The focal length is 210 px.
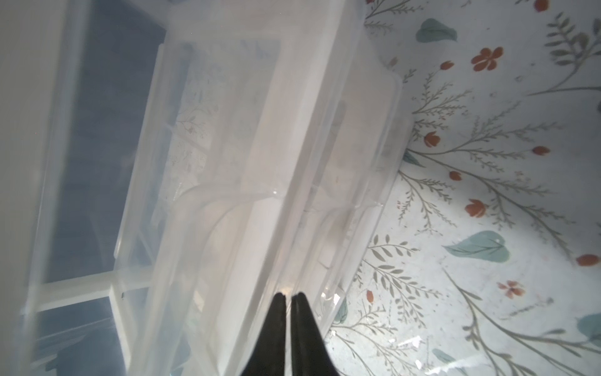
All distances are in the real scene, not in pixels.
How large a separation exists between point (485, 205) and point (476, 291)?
0.06 meters

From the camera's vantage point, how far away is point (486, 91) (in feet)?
0.49

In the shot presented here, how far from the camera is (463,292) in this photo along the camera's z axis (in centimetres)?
14.8

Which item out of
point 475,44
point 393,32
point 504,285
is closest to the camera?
point 504,285

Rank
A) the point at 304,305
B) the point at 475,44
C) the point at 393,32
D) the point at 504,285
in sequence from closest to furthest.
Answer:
the point at 304,305
the point at 504,285
the point at 475,44
the point at 393,32

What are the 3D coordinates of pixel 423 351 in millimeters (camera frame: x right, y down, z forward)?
(100, 117, 159)

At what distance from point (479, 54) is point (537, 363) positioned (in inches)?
7.51

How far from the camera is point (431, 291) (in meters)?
0.16

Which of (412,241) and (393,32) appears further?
(393,32)

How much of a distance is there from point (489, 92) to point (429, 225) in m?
0.10

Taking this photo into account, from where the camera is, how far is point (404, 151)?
0.588 feet

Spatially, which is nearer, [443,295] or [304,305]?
[304,305]

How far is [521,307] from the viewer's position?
0.13 meters

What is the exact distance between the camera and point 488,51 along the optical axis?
15.1 cm

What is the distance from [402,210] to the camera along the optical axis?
0.18 meters

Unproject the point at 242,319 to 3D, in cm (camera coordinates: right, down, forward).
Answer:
(-2.4, 6.2, 10.5)

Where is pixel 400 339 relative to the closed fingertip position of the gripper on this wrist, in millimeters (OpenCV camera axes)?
(87, 65, 73)

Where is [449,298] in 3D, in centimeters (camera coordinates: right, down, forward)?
(11.5, 7.7, 15.3)

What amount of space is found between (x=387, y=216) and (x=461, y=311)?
0.250 ft

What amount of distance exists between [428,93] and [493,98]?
0.135 ft

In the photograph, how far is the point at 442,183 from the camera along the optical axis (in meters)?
0.16

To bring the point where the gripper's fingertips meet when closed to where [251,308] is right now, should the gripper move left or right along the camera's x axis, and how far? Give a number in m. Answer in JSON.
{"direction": "left", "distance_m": 0.020}

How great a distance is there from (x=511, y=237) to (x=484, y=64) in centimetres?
11.4

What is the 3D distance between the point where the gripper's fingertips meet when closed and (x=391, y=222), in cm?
12.3

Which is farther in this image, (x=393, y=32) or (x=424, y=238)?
(x=393, y=32)

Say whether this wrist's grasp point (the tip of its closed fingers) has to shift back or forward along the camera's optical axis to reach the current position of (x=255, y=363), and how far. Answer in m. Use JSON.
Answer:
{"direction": "back", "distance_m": 0.036}

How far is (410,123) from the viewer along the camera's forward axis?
178mm
